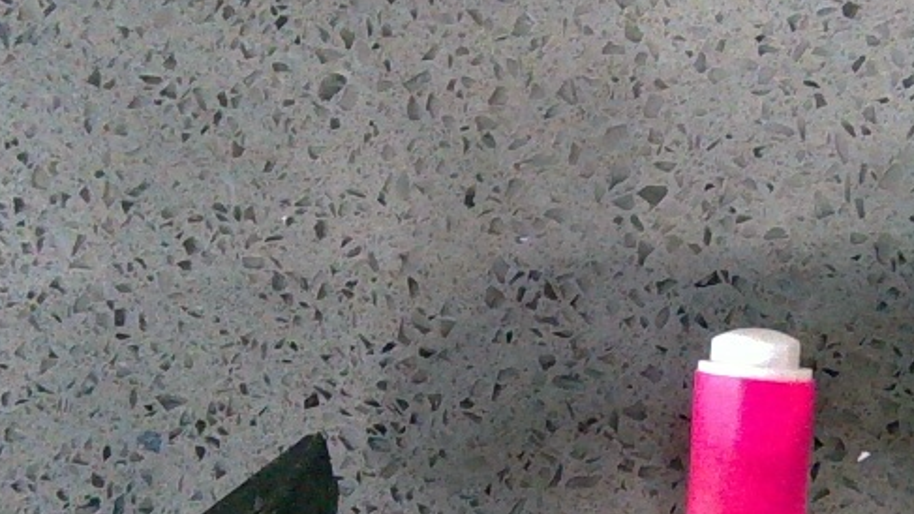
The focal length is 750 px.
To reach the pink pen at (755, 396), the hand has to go right.
